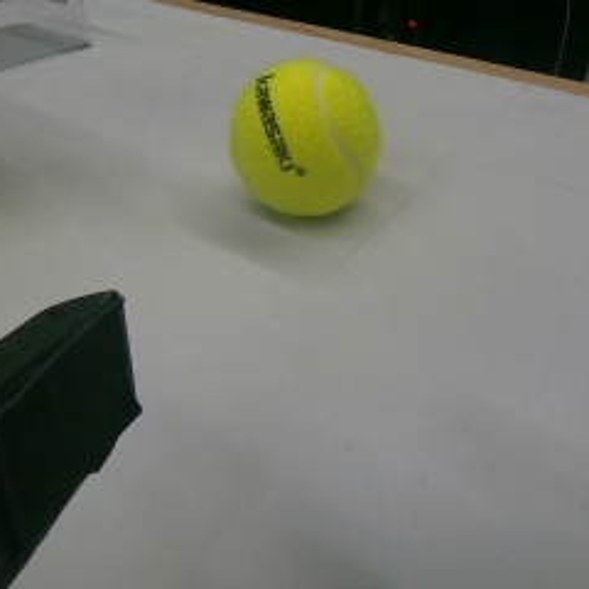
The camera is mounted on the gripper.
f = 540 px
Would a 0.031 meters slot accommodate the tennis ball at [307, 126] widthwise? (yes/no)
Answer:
no
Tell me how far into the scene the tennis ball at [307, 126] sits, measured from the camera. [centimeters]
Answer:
Its depth is about 20.1 centimeters.
